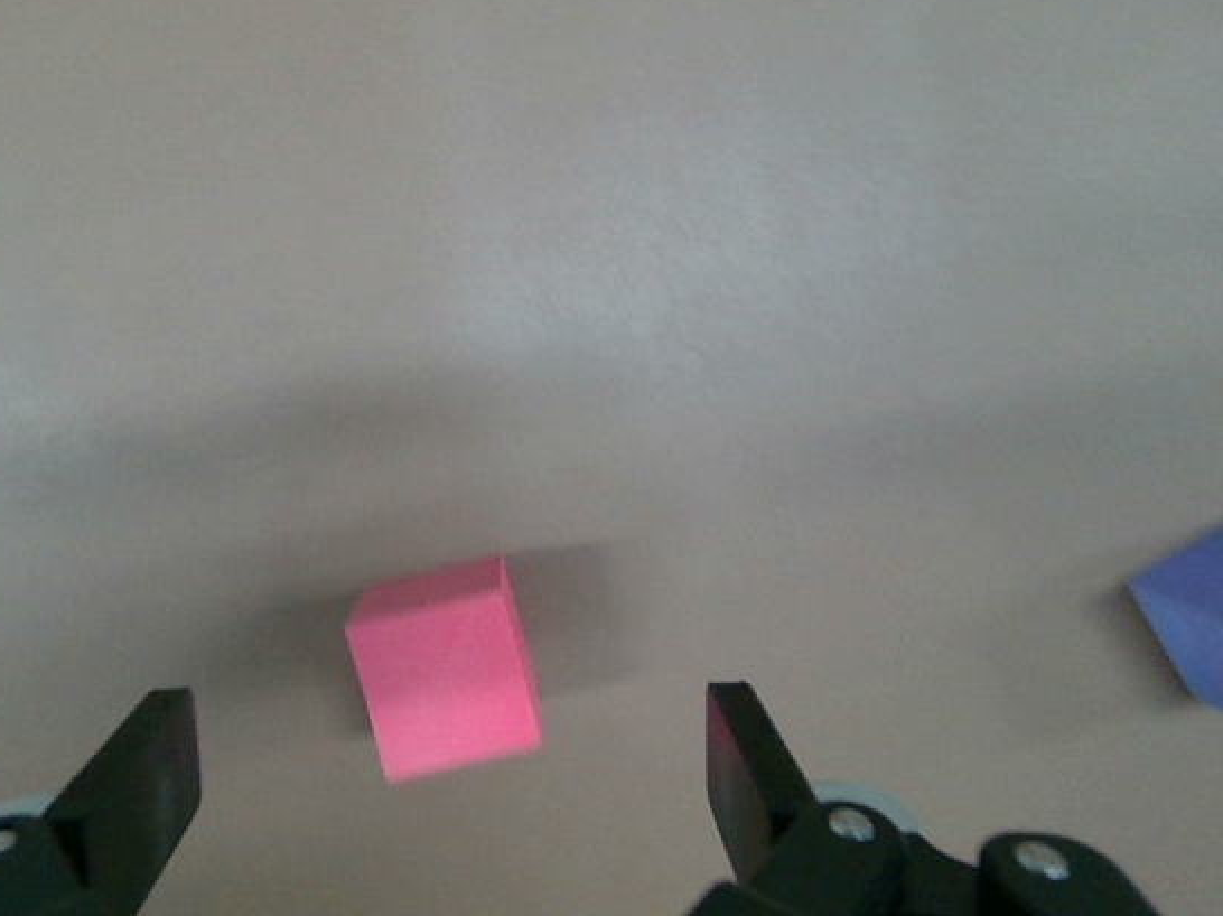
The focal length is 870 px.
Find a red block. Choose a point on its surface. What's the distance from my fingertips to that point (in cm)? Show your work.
Where the fingertips would meet: pixel (454, 697), depth ≈ 16.4 cm
Red block: pixel (442, 666), depth ≈ 31.4 cm
Ahead = object depth - fingertip depth = 31.4 - 16.4 = 15.0 cm
Right of the fingertips ≈ -1.4 cm
Down from the fingertips ≈ 4.3 cm
Total distance = √(ahead² + right² + down²) = √(15.0² + (-1.4)² + 4.3²) = 15.7 cm
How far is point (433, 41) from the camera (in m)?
0.365
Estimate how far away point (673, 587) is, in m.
0.374
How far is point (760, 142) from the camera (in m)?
0.366
